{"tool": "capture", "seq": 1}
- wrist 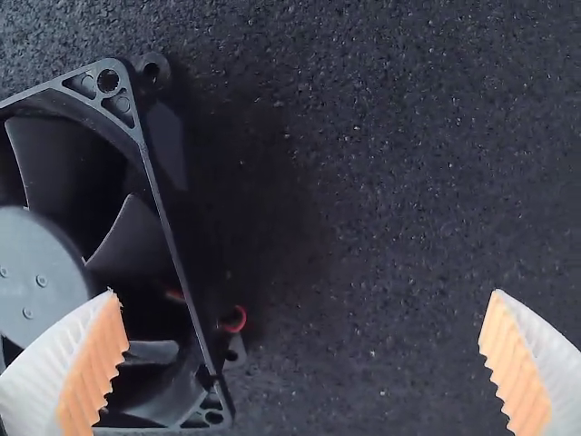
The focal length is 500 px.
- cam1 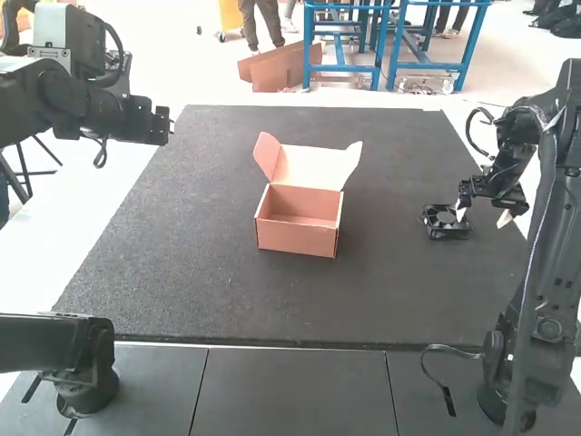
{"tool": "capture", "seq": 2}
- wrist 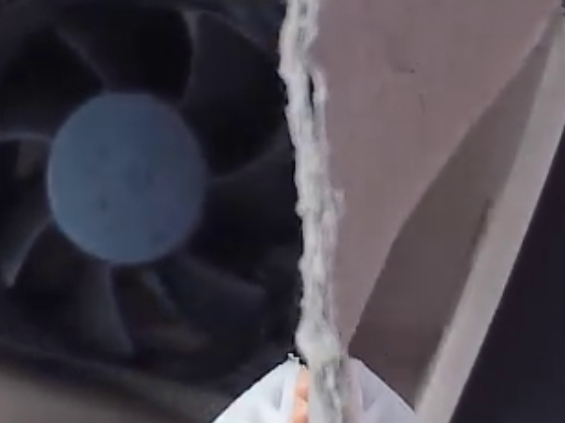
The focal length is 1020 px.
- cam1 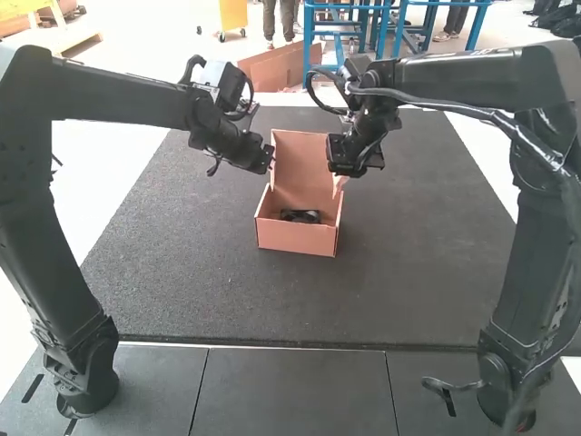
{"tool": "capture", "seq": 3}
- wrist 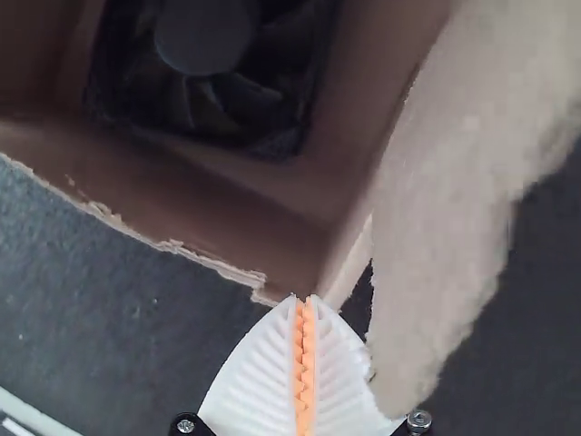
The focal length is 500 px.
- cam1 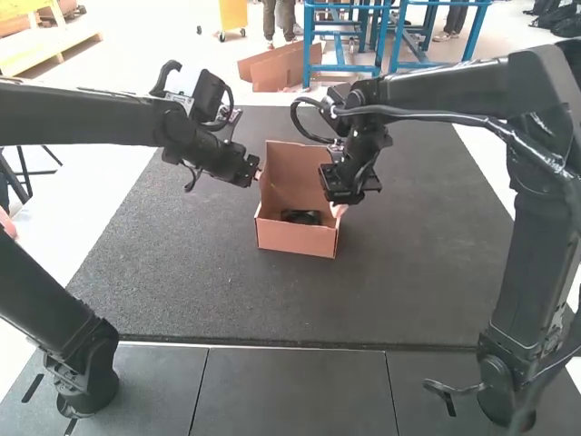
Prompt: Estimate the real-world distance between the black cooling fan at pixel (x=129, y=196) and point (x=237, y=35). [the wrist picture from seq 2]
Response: ~4.6 cm.

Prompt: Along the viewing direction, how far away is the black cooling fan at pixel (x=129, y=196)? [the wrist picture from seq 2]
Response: ~24.1 cm.

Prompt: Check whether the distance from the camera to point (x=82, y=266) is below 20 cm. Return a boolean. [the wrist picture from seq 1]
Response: True

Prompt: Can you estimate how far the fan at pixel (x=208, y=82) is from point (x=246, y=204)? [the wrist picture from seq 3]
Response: ~5.3 cm.

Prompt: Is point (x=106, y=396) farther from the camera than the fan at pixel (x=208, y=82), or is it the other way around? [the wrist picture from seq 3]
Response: Point (x=106, y=396).

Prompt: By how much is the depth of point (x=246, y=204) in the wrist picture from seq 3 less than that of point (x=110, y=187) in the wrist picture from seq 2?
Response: 3.8 cm.

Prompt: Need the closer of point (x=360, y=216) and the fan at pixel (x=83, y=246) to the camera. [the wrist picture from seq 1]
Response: The fan at pixel (x=83, y=246).

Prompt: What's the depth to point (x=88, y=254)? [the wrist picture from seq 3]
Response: ~24.2 cm.

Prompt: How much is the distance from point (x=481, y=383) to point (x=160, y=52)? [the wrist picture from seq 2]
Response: ~11.6 cm.

